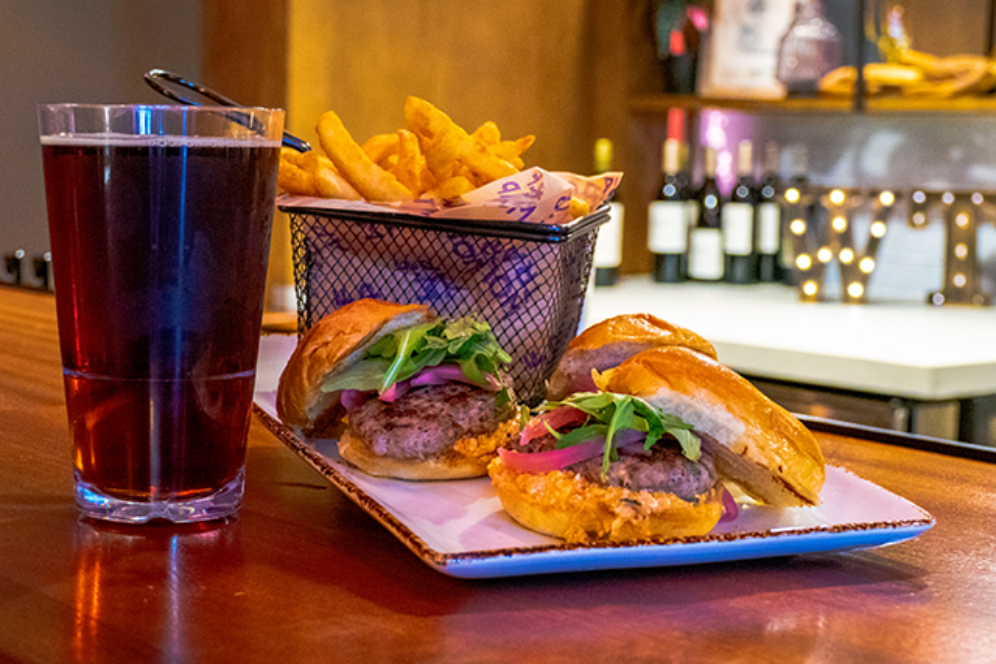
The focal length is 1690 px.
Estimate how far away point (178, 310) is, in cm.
55.3
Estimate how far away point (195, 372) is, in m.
0.56
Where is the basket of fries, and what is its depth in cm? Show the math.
Position in the image: (445, 235)
Edges: (280, 182), (589, 276)
Apparent size = sqrt((589 - 280)^2 + (276 - 182)^2) = 323 px
Physical size: about 14.5 cm
Distance = focal length * physical size / apparent size = 1690 * 14.5 / 323 = 75.9 cm
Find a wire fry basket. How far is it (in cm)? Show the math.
Position in the image: (452, 274)
Edges: (293, 246), (582, 299)
Apparent size = sqrt((582 - 293)^2 + (299 - 246)^2) = 294 px
Physical size: about 13.3 cm
Distance = focal length * physical size / apparent size = 1690 * 13.3 / 294 = 76.5 cm
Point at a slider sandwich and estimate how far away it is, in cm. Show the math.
Position in the image: (654, 453)
Edges: (492, 475), (810, 434)
Apparent size = sqrt((810 - 492)^2 + (475 - 434)^2) = 321 px
Physical size: about 10.8 cm
Distance = focal length * physical size / apparent size = 1690 * 10.8 / 321 = 56.9 cm
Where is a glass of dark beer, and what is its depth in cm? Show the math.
Position in the image: (161, 297)
Edges: (157, 518), (161, 108)
Apparent size = sqrt((161 - 157)^2 + (518 - 108)^2) = 410 px
Physical size: about 13.6 cm
Distance = focal length * physical size / apparent size = 1690 * 13.6 / 410 = 56.1 cm
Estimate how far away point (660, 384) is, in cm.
57.0
